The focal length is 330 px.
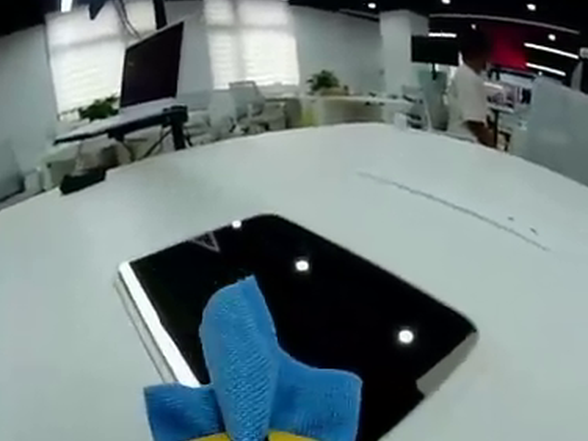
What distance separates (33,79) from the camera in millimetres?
3121

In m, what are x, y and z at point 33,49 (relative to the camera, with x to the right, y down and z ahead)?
(-3.239, -2.597, 3.012)

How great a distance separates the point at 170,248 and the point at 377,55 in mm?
7054

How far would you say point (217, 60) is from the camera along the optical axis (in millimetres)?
4552

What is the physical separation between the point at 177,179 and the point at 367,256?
0.358 m

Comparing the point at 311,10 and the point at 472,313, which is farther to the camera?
the point at 311,10

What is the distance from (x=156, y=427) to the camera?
0.103 meters

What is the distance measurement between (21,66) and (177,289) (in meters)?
4.926

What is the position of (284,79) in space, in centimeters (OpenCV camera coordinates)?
(-7.2, -238.0, 521.1)

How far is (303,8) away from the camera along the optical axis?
201.22 inches

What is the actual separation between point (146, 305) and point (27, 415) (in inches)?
4.24

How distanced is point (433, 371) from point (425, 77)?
160.28 inches

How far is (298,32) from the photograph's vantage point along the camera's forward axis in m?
5.161

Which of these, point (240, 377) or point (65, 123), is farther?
point (65, 123)

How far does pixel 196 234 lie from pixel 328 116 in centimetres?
372.3

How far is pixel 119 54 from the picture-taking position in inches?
148.88

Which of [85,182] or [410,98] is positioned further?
[410,98]

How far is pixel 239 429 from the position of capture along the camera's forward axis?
8.9 cm

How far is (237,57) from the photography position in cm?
471.0

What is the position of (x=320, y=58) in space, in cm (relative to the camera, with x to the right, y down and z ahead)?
(57.6, -292.4, 546.5)

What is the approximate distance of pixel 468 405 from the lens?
0.129 metres

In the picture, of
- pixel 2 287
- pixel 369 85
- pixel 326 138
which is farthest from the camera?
pixel 369 85

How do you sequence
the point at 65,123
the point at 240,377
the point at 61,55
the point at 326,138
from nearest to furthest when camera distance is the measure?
the point at 240,377 → the point at 326,138 → the point at 65,123 → the point at 61,55
